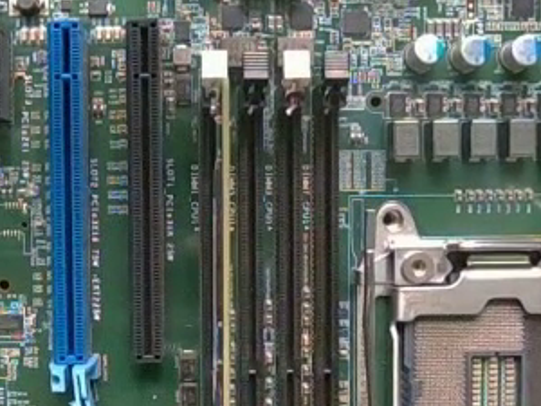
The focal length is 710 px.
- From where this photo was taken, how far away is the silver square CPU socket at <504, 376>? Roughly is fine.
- 20cm
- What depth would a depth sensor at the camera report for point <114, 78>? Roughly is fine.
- 19cm
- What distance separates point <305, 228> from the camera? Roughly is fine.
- 20cm
